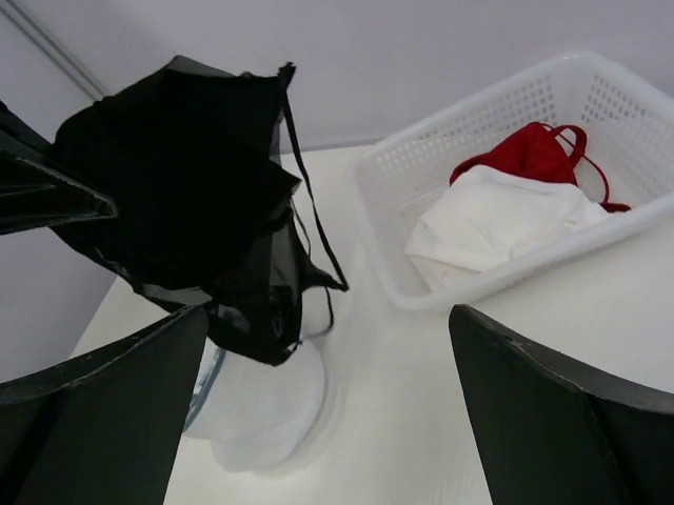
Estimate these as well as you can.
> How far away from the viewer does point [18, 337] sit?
76.0 cm
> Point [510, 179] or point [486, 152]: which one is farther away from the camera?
Point [486, 152]
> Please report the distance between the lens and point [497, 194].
48.6 cm
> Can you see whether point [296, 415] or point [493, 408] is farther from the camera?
Point [296, 415]
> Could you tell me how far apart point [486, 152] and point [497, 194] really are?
13.2 cm
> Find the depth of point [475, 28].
54.2 cm
